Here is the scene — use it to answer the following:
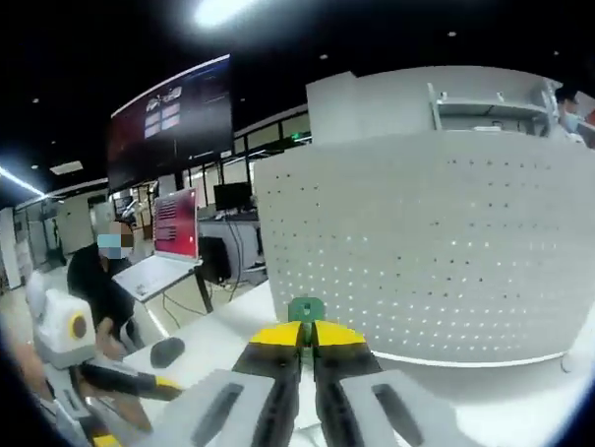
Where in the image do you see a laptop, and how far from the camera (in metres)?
(177, 226), 0.660 metres

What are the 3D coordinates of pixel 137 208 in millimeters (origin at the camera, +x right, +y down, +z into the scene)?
(-3518, -336, 3555)

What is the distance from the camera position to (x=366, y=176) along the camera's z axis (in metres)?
0.27

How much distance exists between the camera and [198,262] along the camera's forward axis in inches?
24.10

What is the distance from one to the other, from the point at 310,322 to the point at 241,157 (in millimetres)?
5046

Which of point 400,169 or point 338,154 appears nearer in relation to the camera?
point 400,169

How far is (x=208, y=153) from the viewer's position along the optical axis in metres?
0.53

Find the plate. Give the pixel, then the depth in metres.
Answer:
(440, 248), 0.226 metres

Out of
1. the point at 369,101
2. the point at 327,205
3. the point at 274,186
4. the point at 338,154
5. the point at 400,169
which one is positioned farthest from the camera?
the point at 369,101

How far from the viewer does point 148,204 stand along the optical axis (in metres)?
3.65

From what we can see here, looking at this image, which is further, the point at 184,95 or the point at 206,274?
the point at 206,274

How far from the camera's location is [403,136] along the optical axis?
22.5cm

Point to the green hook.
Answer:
(306,308)

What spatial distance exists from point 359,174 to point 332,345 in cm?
24.2

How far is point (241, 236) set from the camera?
234.3 cm

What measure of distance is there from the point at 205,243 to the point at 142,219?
2.70m

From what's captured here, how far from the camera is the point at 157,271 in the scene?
0.58m

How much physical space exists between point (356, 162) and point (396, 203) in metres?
0.08

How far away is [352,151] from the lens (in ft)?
0.90

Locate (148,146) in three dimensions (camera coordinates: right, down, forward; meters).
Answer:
(-0.511, -0.262, 0.538)
